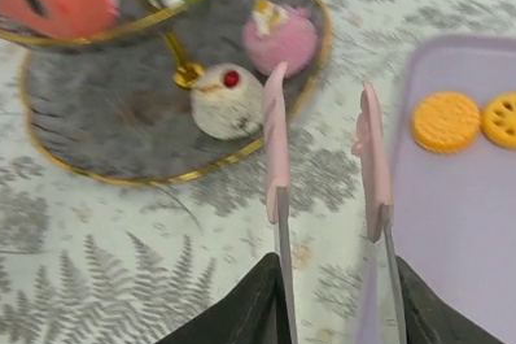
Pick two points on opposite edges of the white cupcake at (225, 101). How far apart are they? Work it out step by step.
Actual size ~ 5.3 cm
Edge pixels: (224, 64), (228, 139)
Apparent size = sqrt((228 - 224)**2 + (139 - 64)**2) = 75 px
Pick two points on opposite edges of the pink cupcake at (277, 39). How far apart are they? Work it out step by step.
Actual size ~ 5.7 cm
Edge pixels: (243, 32), (317, 48)
Apparent size = sqrt((317 - 243)**2 + (48 - 32)**2) = 76 px
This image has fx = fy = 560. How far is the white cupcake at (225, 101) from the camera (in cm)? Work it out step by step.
Distance = focal length * actual size / apparent size = 560 * 5.3 / 75 = 39.6 cm
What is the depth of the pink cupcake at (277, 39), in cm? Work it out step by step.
Distance = focal length * actual size / apparent size = 560 * 5.7 / 76 = 42.0 cm
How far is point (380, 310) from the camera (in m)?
0.340
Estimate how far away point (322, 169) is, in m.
0.395
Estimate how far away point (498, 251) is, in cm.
34.9
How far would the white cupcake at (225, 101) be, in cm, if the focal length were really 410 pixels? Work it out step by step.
Distance = focal length * actual size / apparent size = 410 * 5.3 / 75 = 29.0 cm
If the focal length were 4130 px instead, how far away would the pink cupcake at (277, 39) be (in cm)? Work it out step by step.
Distance = focal length * actual size / apparent size = 4130 * 5.7 / 76 = 309.8 cm
